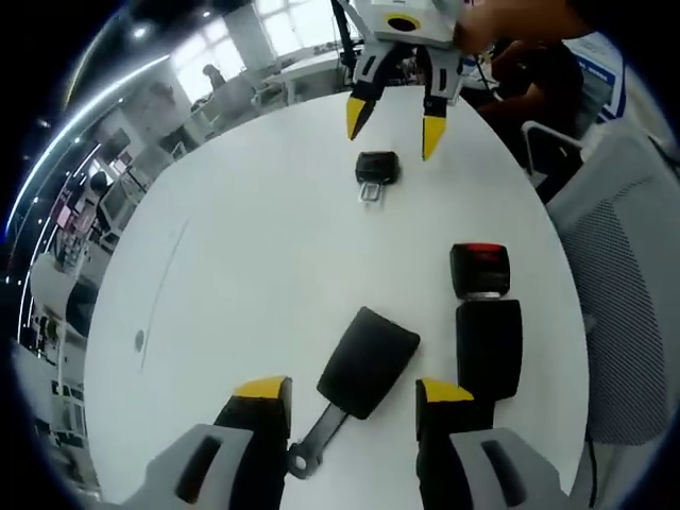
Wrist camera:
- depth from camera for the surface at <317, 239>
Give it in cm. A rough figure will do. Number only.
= 24
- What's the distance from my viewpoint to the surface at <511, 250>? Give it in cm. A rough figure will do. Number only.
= 18
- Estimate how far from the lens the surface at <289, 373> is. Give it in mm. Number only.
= 177
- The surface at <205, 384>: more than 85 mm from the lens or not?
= yes
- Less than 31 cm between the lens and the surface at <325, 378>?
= yes
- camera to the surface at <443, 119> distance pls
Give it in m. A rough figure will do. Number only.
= 0.16
